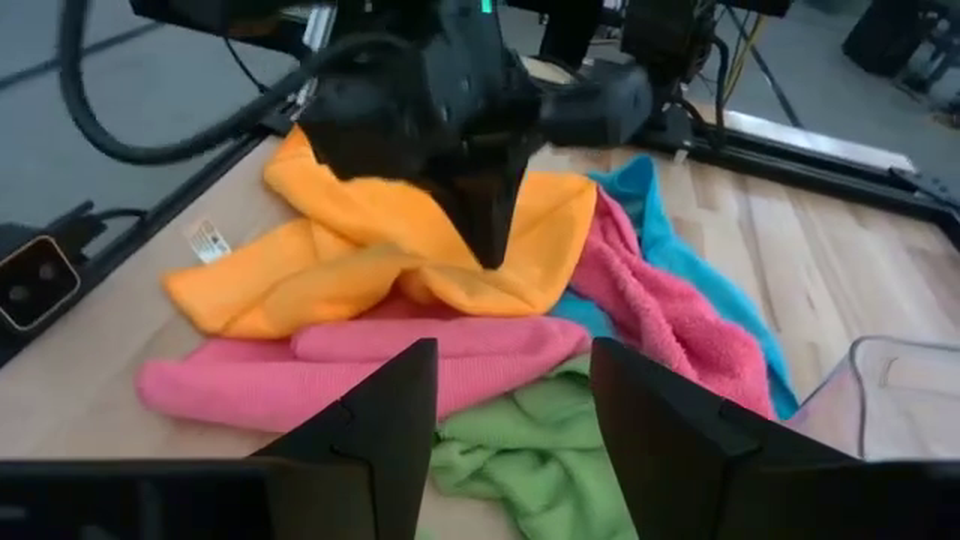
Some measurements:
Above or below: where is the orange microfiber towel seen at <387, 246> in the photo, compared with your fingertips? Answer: above
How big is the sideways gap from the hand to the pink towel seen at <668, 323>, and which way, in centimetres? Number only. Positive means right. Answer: 11
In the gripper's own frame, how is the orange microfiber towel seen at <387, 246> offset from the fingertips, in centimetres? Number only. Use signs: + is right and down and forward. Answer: [-6, 3, 18]
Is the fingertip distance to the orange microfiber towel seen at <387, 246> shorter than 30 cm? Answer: yes
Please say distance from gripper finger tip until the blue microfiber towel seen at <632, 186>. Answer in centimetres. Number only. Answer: 37
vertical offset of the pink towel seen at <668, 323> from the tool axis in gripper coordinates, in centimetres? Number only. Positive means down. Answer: 8
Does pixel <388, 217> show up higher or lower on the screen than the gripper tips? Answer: higher
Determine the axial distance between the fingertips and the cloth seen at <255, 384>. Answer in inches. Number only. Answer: 5
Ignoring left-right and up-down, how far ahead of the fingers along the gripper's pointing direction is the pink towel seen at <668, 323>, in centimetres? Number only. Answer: 18
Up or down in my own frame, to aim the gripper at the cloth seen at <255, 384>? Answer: down
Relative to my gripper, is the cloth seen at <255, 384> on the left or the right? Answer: left
